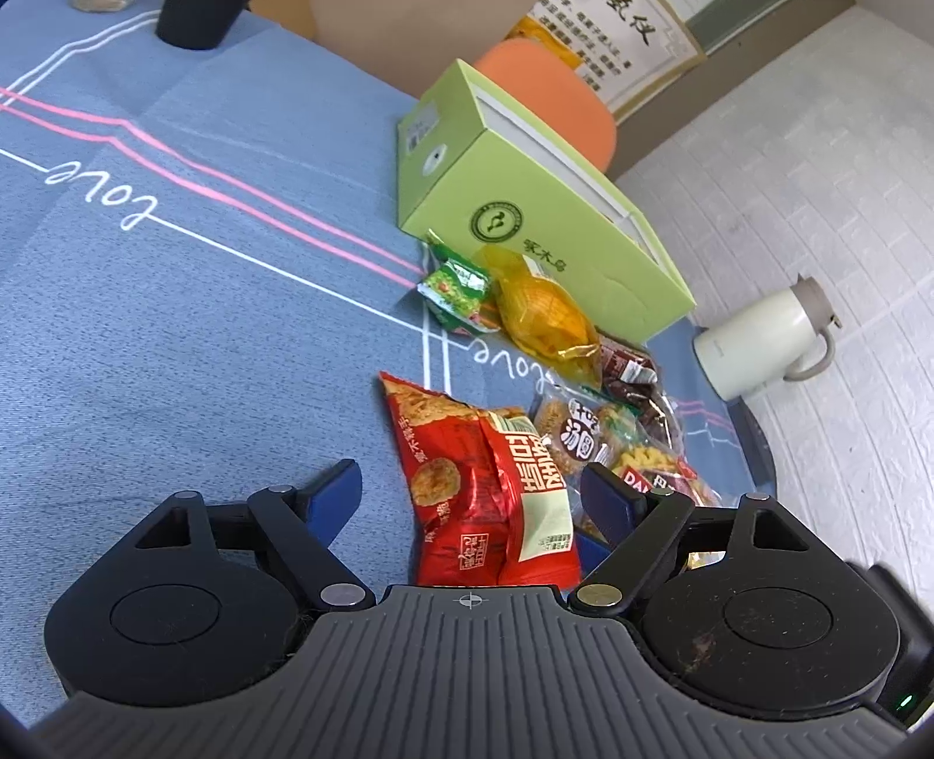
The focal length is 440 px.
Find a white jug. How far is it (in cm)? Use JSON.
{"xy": [763, 344], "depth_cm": 60.4}
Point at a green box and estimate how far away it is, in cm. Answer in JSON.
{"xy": [484, 172], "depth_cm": 24.6}
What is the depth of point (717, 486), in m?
0.453
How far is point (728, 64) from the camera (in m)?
0.840
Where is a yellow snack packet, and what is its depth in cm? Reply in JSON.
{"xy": [543, 320], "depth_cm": 28.0}
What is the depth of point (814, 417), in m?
0.598
